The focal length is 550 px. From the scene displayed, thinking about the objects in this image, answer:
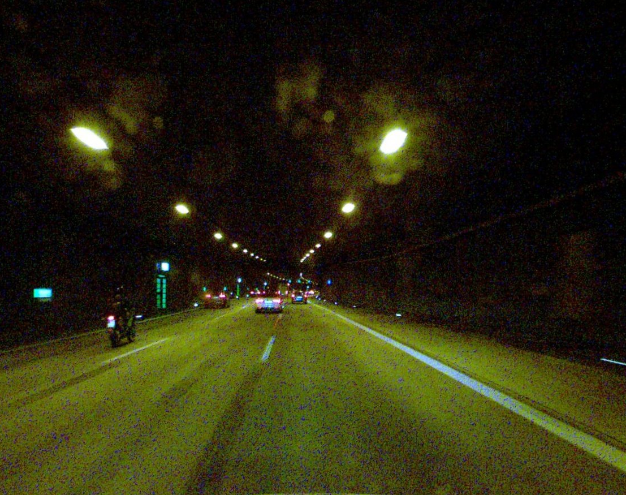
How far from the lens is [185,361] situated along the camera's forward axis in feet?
40.0

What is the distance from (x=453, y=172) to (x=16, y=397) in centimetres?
1507

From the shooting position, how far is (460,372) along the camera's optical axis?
10.2 meters

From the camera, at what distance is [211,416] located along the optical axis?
6633mm

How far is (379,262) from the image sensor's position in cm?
4194

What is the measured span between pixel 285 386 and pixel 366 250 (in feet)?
130

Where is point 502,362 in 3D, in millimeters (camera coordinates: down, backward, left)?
(2362, -11405, -3933)

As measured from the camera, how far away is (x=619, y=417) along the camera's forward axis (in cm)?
642

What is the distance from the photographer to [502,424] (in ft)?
20.1

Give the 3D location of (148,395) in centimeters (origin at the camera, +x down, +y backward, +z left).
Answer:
(219, -805, 249)

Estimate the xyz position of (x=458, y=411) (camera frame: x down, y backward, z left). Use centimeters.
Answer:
(202, -679, -181)

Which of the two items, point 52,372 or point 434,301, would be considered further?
point 434,301

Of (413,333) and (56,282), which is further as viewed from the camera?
(56,282)

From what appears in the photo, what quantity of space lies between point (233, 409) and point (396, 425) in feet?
7.22

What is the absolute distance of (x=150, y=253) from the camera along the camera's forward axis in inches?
1412

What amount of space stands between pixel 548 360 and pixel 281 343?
7504mm

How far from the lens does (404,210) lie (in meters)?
23.7

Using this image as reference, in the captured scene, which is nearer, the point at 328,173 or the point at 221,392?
the point at 221,392

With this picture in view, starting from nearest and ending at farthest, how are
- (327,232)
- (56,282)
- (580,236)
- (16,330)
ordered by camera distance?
(580,236) → (16,330) → (56,282) → (327,232)

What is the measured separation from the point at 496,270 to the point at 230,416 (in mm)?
13872

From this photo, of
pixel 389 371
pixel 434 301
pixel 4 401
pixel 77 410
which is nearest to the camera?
pixel 77 410

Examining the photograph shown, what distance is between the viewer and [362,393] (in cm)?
805

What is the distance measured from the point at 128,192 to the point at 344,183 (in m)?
8.36
